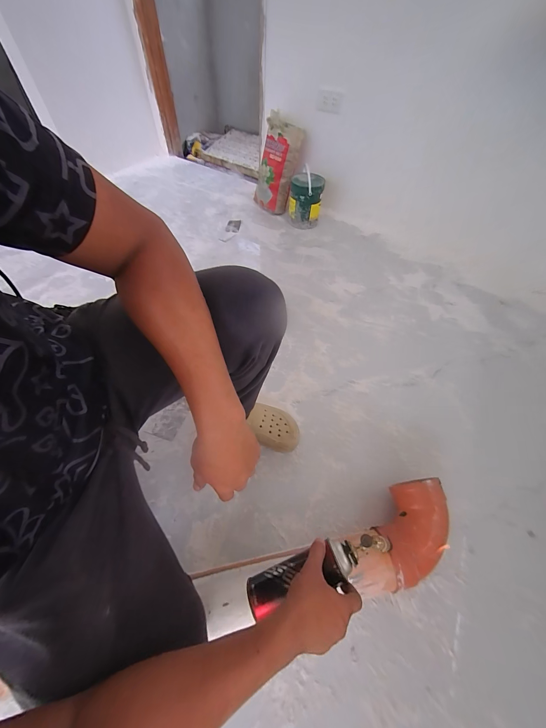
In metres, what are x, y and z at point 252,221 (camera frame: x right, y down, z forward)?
(-0.111, -0.778, 1.443)

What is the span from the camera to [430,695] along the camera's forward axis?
0.498 metres

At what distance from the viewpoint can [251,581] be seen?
1.483ft

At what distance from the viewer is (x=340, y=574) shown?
1.390 feet

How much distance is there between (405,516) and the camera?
585mm

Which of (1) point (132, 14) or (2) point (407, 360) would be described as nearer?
(2) point (407, 360)

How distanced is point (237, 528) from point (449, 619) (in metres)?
0.492

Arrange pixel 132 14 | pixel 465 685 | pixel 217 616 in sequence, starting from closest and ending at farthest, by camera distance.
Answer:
pixel 217 616 < pixel 465 685 < pixel 132 14

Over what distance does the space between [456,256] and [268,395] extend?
60.65 inches

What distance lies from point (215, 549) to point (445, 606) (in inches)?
20.48

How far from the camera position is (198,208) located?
59.60 inches

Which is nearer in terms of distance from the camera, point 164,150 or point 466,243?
point 466,243

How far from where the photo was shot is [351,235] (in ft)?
4.700

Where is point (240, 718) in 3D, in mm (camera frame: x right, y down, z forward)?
(-60, 644, 482)

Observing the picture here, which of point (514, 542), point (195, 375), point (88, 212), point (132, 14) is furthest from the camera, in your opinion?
point (132, 14)

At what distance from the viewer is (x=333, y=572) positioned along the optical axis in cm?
42.6

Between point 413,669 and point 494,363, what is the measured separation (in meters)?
0.928

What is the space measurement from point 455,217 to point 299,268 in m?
1.018

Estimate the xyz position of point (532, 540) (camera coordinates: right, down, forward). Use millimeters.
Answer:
(632, 430, 647)

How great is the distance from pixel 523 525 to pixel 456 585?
245 millimetres

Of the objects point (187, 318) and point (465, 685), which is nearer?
point (187, 318)

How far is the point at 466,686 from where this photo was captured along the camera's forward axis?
511 millimetres

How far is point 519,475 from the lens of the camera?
744 mm
